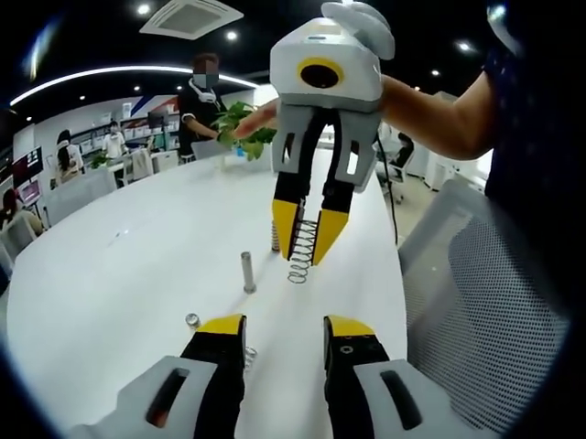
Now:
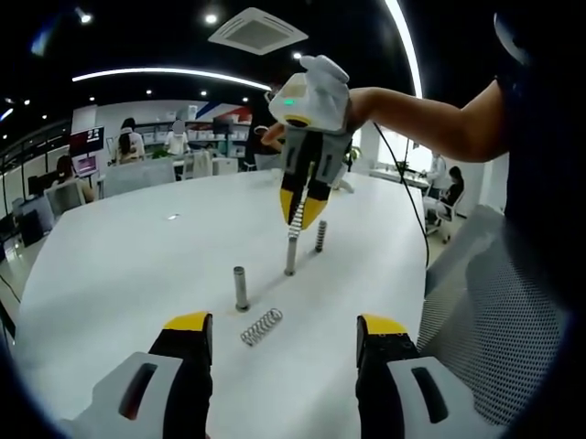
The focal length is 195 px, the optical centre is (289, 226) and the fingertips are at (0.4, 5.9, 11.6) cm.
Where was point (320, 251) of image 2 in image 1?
[278, 252]
